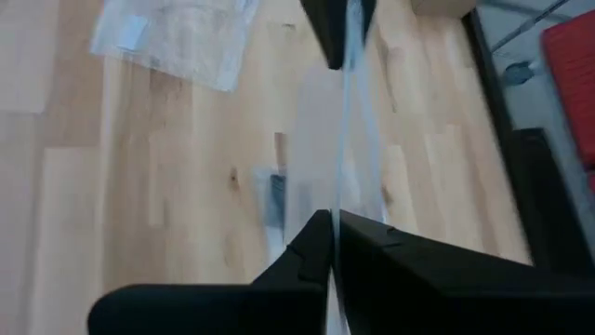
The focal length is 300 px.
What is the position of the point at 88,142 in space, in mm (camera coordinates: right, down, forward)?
(-204, -25, 289)

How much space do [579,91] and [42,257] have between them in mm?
1534

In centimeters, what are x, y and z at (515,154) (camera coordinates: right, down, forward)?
(33.0, -2.1, 45.5)

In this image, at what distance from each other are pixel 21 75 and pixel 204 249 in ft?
0.79

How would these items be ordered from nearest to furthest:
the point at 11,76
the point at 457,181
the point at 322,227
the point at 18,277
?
1. the point at 322,227
2. the point at 18,277
3. the point at 11,76
4. the point at 457,181

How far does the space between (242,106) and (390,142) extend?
0.658 feet

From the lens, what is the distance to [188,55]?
1.133 ft

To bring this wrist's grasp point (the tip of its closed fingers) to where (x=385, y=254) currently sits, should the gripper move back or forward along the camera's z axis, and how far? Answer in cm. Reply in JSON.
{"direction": "back", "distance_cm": 4.6}

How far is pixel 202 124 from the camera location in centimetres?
32.9

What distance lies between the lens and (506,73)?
64.85 inches

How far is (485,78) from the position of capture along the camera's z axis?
48.7 cm

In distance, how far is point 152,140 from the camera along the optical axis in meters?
0.31

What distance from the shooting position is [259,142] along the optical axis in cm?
34.4

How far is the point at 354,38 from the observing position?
0.332ft

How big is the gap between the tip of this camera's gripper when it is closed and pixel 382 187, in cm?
28.8

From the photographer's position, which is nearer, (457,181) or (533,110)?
(457,181)

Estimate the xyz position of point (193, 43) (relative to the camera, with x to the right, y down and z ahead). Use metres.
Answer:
(-0.123, -0.147, 0.351)

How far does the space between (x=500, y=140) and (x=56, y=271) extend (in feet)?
1.90

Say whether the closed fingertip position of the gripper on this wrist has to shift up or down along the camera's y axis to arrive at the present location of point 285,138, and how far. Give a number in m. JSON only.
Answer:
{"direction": "up", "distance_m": 0.054}

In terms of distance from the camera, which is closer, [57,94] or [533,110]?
[57,94]

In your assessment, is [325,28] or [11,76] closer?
[325,28]

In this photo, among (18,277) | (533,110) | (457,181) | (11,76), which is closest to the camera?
(18,277)

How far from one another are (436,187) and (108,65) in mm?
421

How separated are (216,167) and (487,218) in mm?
377

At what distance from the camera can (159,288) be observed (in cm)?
3.6

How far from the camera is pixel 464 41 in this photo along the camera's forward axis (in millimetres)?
511

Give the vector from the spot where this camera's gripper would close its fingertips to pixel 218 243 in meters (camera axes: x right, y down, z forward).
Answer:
(-0.092, 0.056, 0.193)
